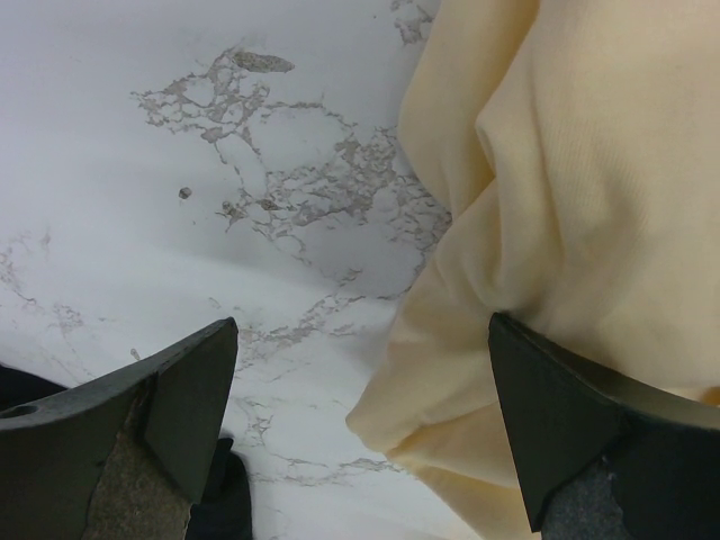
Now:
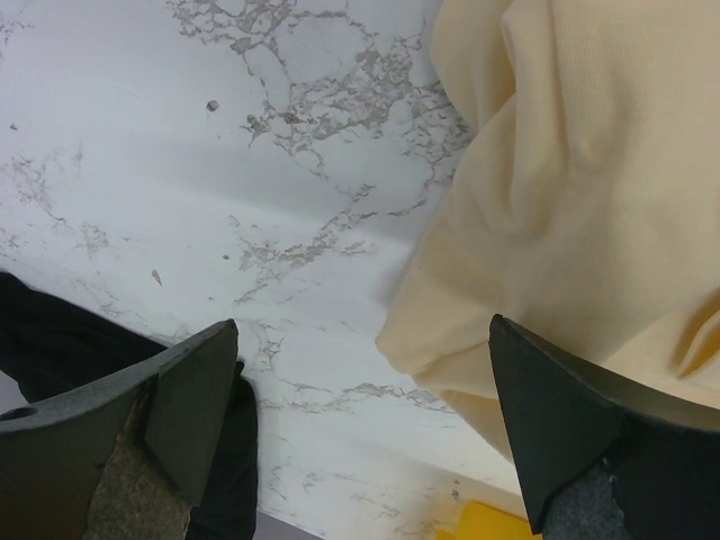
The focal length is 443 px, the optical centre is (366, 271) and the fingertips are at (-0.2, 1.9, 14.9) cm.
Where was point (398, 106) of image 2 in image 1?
[382, 194]
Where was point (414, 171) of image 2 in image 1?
[403, 257]
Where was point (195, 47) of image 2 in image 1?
[163, 136]
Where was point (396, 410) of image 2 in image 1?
[396, 483]
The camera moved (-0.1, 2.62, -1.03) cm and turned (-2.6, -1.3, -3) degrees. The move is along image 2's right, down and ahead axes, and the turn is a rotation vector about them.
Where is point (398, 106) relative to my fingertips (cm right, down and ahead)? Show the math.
Match in image 1: (382, 194)
Lens distortion: small
Corrected for the turn = (382, 194) rotated by (2.6, 1.3, 3) degrees = (397, 174)
Disparity in y = 174 - 106 = 68 px
Pixels from centre = 174 - 271 = -97 px
Depth = (focal length × move down - pixels from centre × move ahead) / disparity = (443 × 2.62 - (-97) × (-1.03)) / 68 = (1160.66 - 99.91) / 68 = 1060.75 / 68 = 15.6 cm
Right of the camera = (x - centre x) × depth / focal length = (398 - 366) × 15.6 / 443 = 1.1 cm
Down from the camera = (y - centre y) × depth / focal length = (106 - 271) × 15.6 / 443 = -5.8 cm
Offset = (right, down, depth) - fingertips = (1.1, -5.8, 15.6) - (-0.2, 1.9, 14.9) = (1.3, -7.7, 0.7) cm
Is that point where the fingertips would close? no
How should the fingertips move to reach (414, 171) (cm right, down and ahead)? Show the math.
Match in image 1: (403, 257)
Lens distortion: small
Corrected for the turn = (403, 257) rotated by (2.6, 1.3, 3) degrees = (414, 239)
Disparity in y = 239 - 171 = 68 px
Pixels from centre = 239 - 271 = -32 px
Depth = (focal length × move down - pixels from centre × move ahead) / disparity = (443 × 2.62 - (-32) × (-1.03)) / 68 = (1160.66 - 32.96) / 68 = 1127.7 / 68 = 16.6 cm
Right of the camera = (x - centre x) × depth / focal length = (414 - 366) × 16.6 / 443 = 1.8 cm
Down from the camera = (y - centre y) × depth / focal length = (171 - 271) × 16.6 / 443 = -3.7 cm
Offset = (right, down, depth) - fingertips = (1.8, -3.7, 16.6) - (-0.2, 1.9, 14.9) = (2.0, -5.6, 1.7) cm
Is that point where the fingertips would close? no
